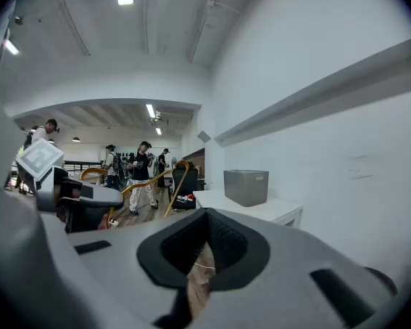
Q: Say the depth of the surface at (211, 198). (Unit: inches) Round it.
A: 38 in
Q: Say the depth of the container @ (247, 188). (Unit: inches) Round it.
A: 28 in
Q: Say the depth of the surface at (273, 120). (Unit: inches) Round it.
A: 33 in
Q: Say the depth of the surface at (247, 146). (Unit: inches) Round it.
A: 49 in
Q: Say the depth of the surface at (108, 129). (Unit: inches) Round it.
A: 194 in
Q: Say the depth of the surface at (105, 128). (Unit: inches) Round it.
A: 191 in
